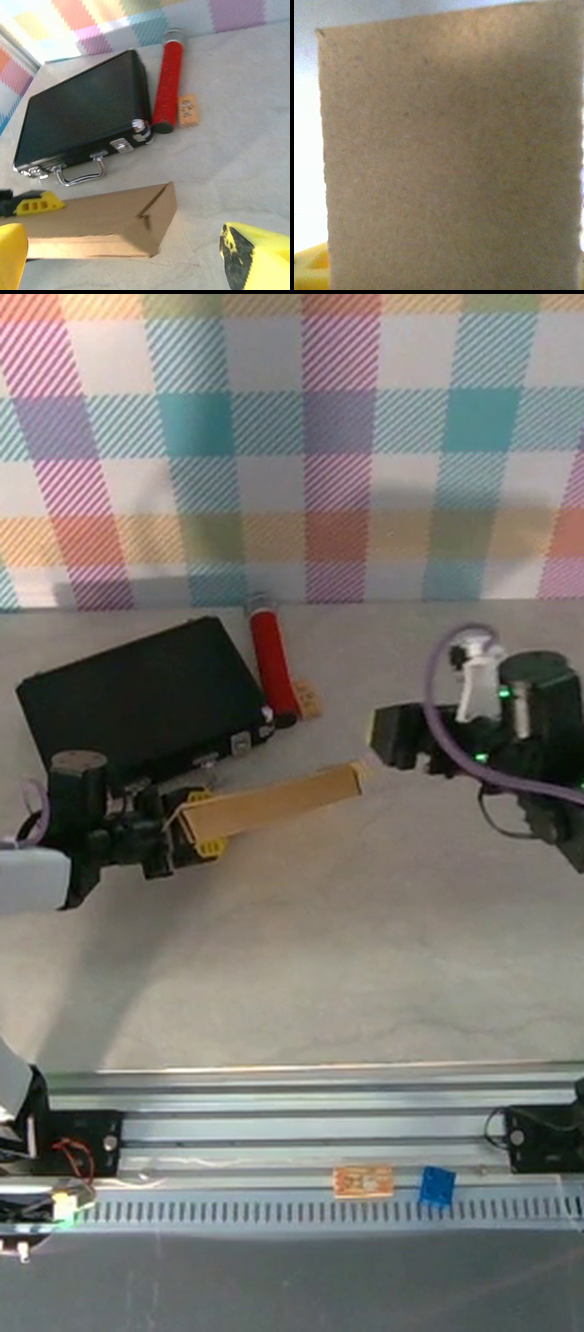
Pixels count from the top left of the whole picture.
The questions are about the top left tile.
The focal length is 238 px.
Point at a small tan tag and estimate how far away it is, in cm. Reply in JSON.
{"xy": [187, 110], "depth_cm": 40.1}
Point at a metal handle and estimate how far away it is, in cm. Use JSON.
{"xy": [81, 179], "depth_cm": 45.2}
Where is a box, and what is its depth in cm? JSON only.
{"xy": [98, 220], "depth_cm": 22.6}
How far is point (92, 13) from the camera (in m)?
0.546
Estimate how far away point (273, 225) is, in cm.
27.9
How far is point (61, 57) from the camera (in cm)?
74.0
